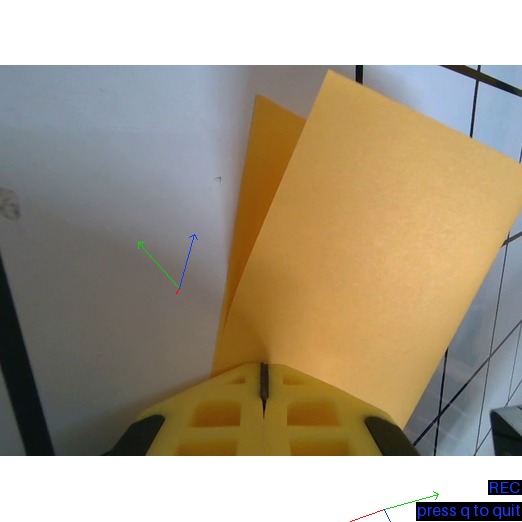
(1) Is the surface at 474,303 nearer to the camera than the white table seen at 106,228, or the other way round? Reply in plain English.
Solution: The white table seen at 106,228, by the look of it.
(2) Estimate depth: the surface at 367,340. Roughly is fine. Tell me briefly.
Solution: 4 inches, roughly.
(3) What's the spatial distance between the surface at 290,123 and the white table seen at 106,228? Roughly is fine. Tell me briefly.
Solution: About 2 inches.
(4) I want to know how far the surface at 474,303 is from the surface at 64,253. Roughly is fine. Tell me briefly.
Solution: Close to 10 inches.
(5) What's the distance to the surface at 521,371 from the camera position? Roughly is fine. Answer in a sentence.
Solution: It's roughly 15 inches from the lens.
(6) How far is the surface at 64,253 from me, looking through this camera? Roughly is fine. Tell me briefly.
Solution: 2 inches from the camera.
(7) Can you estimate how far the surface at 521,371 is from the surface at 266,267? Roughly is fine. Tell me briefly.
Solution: 17 inches
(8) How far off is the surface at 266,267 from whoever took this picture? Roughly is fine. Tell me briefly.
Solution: 3 inches, roughly.
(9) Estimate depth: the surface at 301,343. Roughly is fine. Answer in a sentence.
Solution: That's 4 inches.
